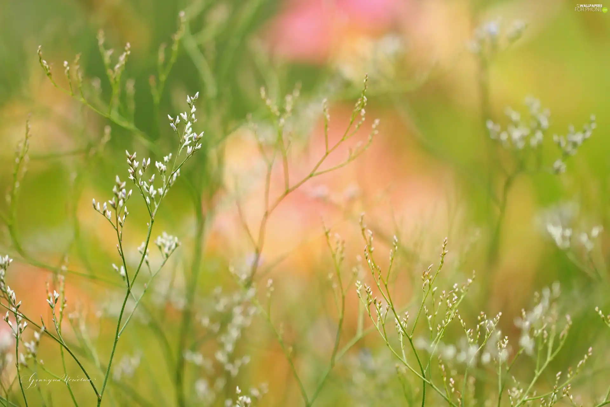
Prompt: How far away from the viewer does the wildflower sprig at pixel <282, 153> sit (mm)?
Response: 427

Prompt: How long is the wildflower sprig at pixel <282, 153> in reality (mm)?
Response: 120

